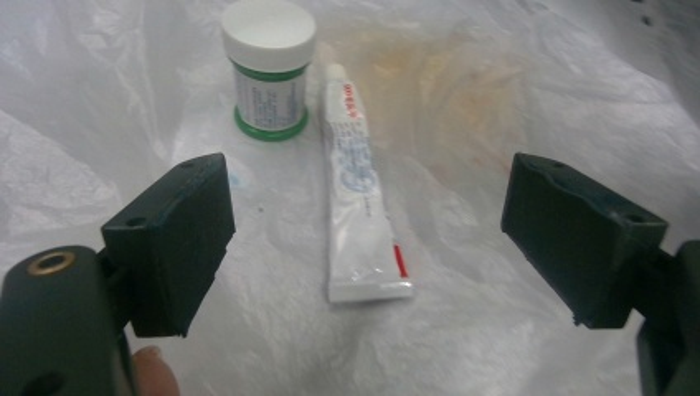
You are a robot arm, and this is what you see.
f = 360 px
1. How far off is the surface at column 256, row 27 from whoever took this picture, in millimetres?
Approx. 149 millimetres.
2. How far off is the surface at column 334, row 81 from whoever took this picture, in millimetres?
Approx. 193 millimetres.
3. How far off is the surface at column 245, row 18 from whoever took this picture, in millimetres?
Approx. 150 millimetres.
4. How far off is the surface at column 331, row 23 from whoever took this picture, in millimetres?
Approx. 249 millimetres.
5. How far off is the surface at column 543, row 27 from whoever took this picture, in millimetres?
Approx. 275 millimetres.
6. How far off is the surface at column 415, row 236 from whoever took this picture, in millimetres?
Approx. 162 millimetres.
